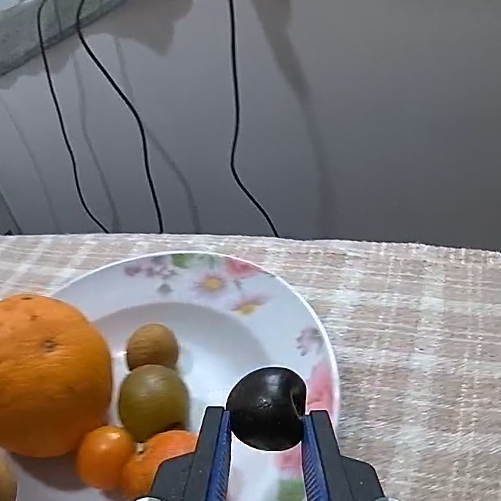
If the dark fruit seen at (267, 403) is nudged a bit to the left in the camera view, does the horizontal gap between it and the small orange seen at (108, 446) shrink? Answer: Yes
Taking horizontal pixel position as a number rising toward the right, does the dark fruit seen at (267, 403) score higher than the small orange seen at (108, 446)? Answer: Yes
